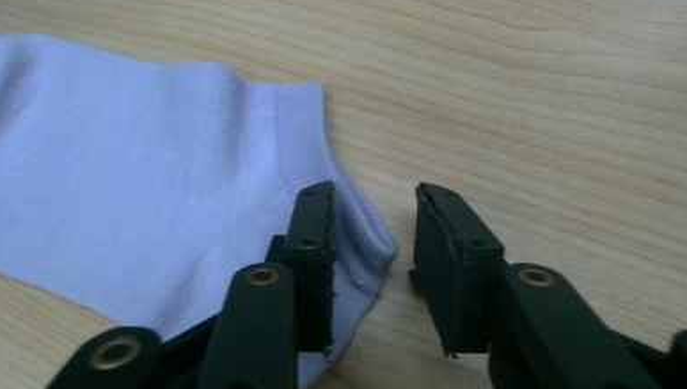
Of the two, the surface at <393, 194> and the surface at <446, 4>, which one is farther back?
The surface at <446, 4>.
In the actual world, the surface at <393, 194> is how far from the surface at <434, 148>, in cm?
2.1 centimetres.
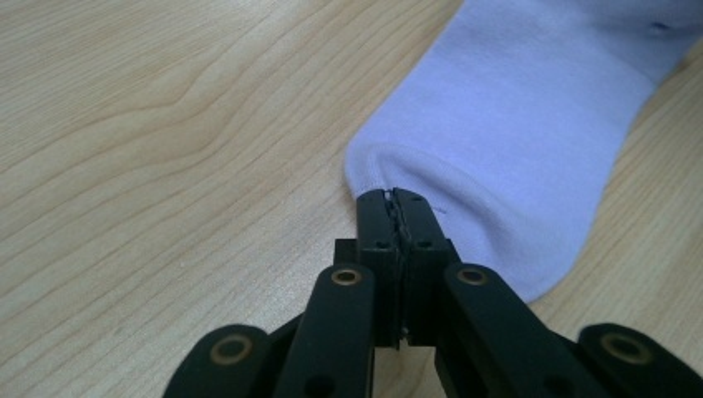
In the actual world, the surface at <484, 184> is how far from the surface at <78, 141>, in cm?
14.0 centimetres.
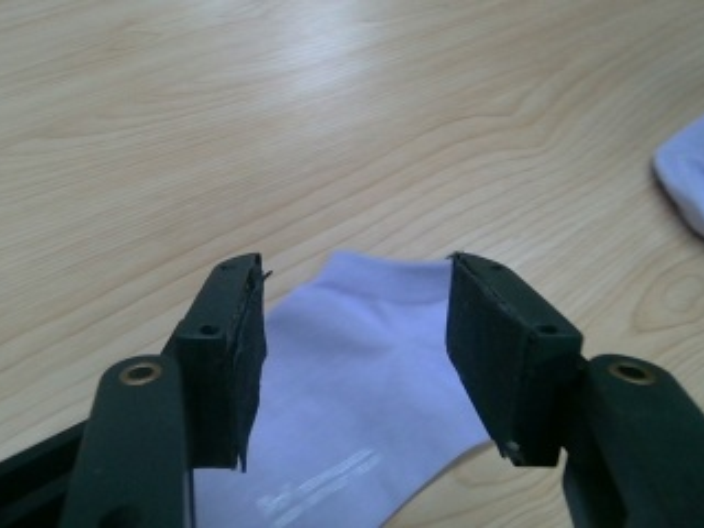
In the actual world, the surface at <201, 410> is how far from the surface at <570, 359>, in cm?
5.7 centimetres.
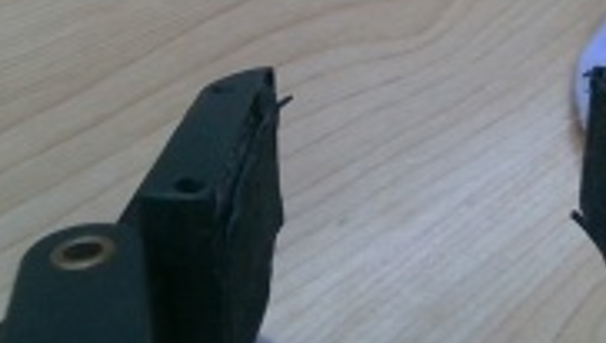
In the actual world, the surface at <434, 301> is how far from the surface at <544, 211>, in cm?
3.7 centimetres.
